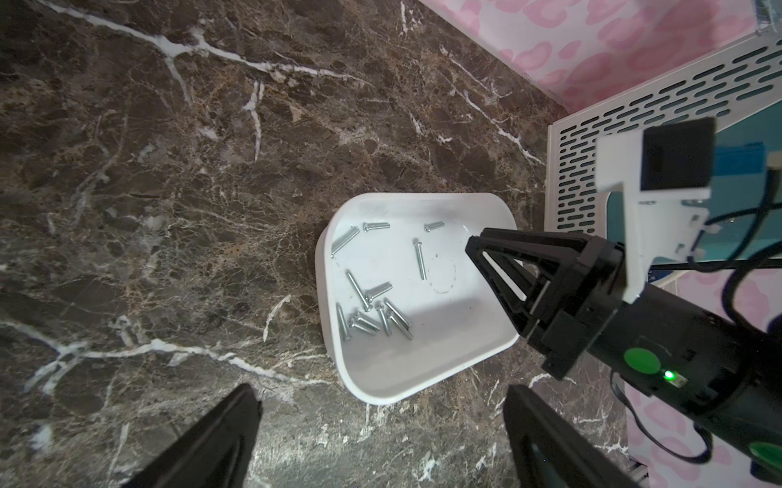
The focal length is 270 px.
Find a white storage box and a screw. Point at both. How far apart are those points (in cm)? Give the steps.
White storage box: at (462, 329), depth ≈ 33.4 cm
Screw: at (416, 242), depth ≈ 31.5 cm
Gap in the image plane ≈ 11.5 cm
Depth gap = 33.4 - 31.5 = 1.9 cm
Straight-line distance = √(gap in the image plane² + depth gap²) = √(11.5² + 1.9²) = 11.7 cm
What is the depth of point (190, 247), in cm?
20.8
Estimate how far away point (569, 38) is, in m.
0.429
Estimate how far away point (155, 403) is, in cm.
19.0
